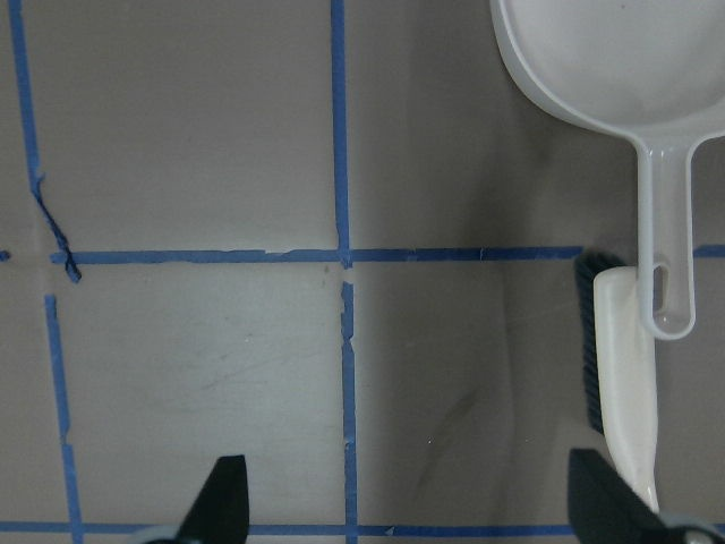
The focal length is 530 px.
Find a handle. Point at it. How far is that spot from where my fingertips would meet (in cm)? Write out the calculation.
Where the fingertips would meet: pixel (406, 462), depth ≈ 16.0 cm
Handle: pixel (665, 289), depth ≈ 32.9 cm
Forward = object depth - fingertip depth = 32.9 - 16.0 = 16.9 cm
Right of the fingertips ≈ 17.5 cm
Down from the fingertips ≈ -4.8 cm
Total distance = sqrt(forward^2 + right^2 + down^2) = sqrt(16.9^2 + 17.5^2 + (-4.8)^2) = 24.8 cm
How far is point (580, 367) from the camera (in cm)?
42.3
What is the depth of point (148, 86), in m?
0.395
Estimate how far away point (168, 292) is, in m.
0.421
